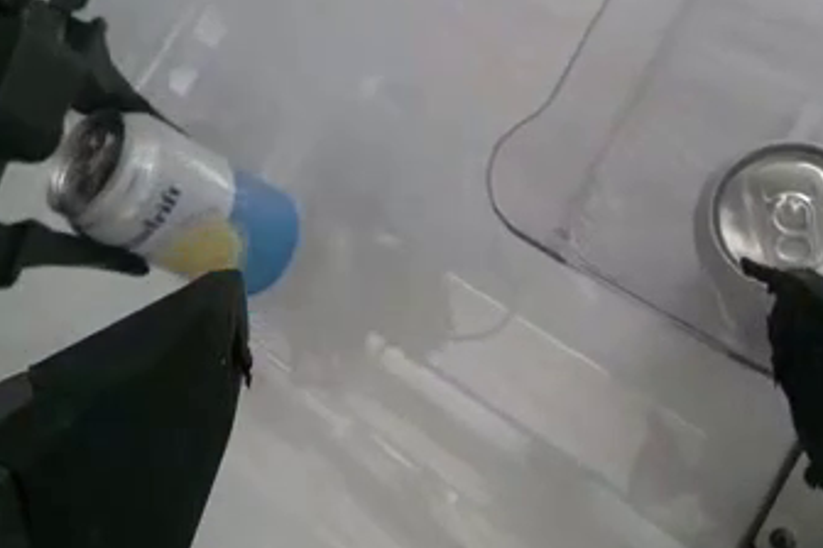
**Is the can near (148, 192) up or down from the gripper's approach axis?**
down

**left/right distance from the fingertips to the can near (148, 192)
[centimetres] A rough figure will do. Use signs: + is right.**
-14

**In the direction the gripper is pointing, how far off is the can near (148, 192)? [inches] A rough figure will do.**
9

